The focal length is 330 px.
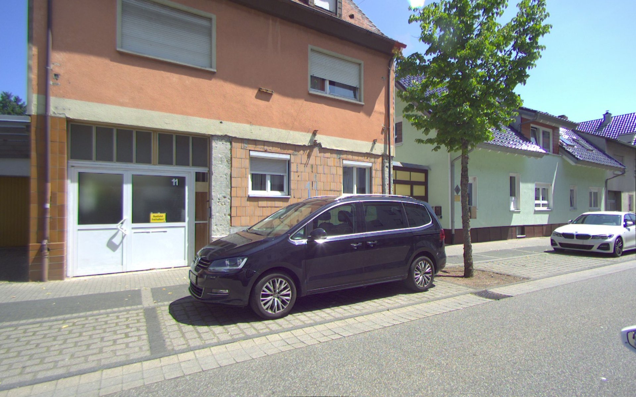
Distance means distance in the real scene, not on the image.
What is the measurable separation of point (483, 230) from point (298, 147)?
9935mm

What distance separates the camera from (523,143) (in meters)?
15.3

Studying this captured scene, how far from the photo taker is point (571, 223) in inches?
452

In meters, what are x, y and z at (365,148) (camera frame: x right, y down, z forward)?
(1.53, -1.73, 11.09)

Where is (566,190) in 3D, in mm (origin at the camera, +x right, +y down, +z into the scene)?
(15058, -600, 19956)

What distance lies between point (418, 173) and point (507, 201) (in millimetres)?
5487

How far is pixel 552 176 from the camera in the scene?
60.6ft

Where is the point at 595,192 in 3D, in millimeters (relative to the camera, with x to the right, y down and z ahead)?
(18585, -532, 22020)

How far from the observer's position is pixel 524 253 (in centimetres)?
1058

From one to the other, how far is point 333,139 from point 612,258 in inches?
357

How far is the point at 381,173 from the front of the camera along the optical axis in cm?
1155

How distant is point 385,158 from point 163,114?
720 centimetres

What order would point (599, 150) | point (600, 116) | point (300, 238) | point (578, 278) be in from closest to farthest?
1. point (300, 238)
2. point (578, 278)
3. point (599, 150)
4. point (600, 116)

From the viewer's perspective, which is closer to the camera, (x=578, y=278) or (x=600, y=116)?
(x=578, y=278)

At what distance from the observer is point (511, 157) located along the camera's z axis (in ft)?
53.1

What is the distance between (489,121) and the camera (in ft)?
23.8

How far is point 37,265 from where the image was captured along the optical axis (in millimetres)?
6455

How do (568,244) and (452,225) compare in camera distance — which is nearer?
(568,244)

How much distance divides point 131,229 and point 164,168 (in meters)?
1.57

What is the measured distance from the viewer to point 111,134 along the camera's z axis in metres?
7.41

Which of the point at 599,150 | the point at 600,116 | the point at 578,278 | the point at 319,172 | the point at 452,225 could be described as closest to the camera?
the point at 578,278

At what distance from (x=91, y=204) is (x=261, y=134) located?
4311 mm

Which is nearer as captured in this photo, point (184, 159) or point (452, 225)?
point (184, 159)
